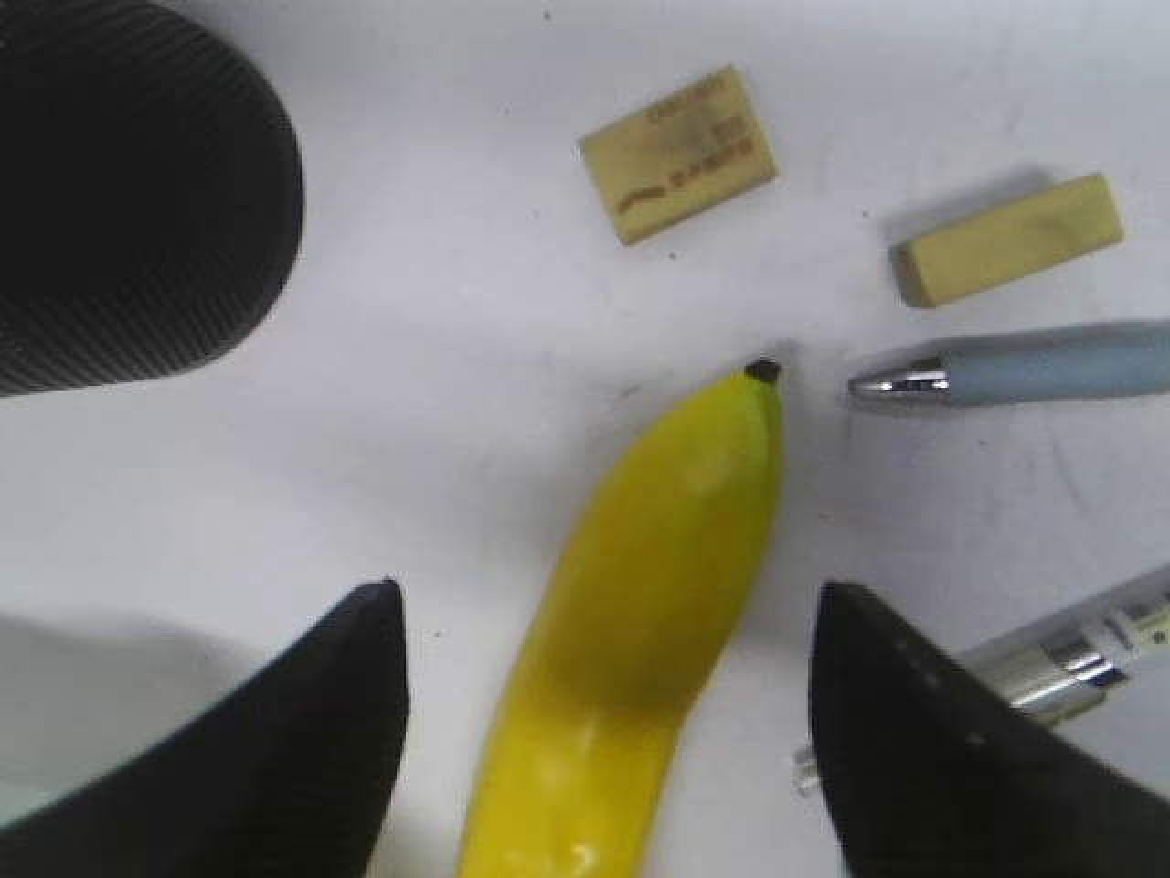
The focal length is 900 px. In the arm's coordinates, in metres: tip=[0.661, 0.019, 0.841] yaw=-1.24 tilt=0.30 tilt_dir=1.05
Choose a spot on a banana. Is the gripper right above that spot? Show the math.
Banana: at (666, 547)
Going straight down, the gripper lands at: (650, 568)
Error right in the image ≈ 0.003 m
Error up in the image ≈ 0.003 m
Image right, in the arm's axes = (cos(yaw), sin(yaw)) = (cos(-1.24), sin(-1.24)) = (0.325, -0.946)
Image up, in the arm's axes = (-sin(yaw), cos(yaw)) = (0.946, 0.325)
Move = error right · image right + error up · image up = 0.003 · (0.325, -0.946) + 0.003 · (0.946, 0.325) = (0.004, -0.002) m
Goal = tip + move = (0.661, 0.019) + (0.004, -0.002) = (0.665, 0.017) m
Length of the move = √(0.004² + (-0.002)²) = 0.004 m
Lined up (within 0.02 m)? 0.004 < 0.02, so yes
